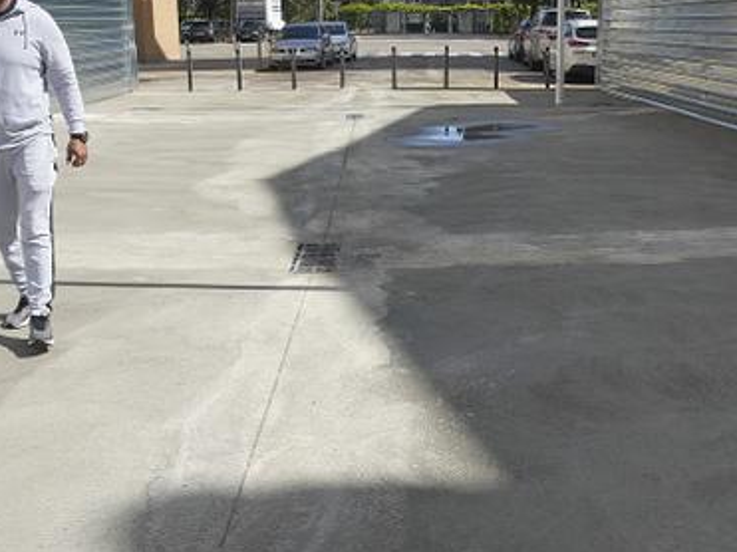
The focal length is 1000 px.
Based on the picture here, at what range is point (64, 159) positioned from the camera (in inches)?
446

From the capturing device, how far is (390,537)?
10.5 ft

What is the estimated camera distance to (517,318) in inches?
212

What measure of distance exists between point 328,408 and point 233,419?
0.40m

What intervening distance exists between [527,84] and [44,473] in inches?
847

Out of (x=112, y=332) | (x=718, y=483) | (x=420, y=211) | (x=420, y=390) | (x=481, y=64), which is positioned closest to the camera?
(x=718, y=483)

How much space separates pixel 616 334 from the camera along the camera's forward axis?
5064mm

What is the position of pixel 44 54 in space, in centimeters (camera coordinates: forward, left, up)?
(502, 161, 111)

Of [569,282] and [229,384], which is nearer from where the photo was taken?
[229,384]

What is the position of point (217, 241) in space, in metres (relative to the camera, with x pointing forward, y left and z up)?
(7.46, 1.11, 0.26)

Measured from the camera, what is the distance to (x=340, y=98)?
812 inches

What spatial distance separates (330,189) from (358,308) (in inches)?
164

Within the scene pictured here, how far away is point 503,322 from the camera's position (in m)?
5.34

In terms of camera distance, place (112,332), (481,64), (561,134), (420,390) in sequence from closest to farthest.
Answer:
(420,390) → (112,332) → (561,134) → (481,64)

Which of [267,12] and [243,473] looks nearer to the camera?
[243,473]

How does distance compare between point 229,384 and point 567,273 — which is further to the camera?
point 567,273

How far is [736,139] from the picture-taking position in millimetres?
13274

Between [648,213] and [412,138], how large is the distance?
5979mm

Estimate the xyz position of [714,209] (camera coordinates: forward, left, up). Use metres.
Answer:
(8.26, -2.92, 0.56)

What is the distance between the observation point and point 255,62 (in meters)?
36.9

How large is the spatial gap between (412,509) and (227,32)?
68.4 meters

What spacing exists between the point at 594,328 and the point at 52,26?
126 inches

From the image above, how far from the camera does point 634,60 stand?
19873mm
